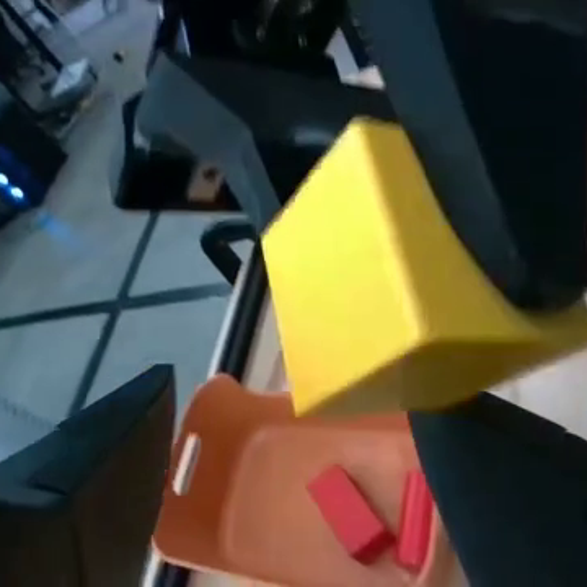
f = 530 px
Q1. Looking at this image, is the red block located at (364, 537) too wide for a gripper whose fingers open to 5 centimeters?
A1. nope

Q2. Depth relative to the camera, the red block located at (364, 537) vs the yellow block located at (403, 333): closer or farther?
A2. farther

Q3. which way does the red block located at (364, 537) move in the image to get to the yellow block located at (403, 333), up or down?
A3. up

Q4. For the yellow block located at (403, 333) to end up horizontally centred in the image, which way sideways does it need to move?
A4. left

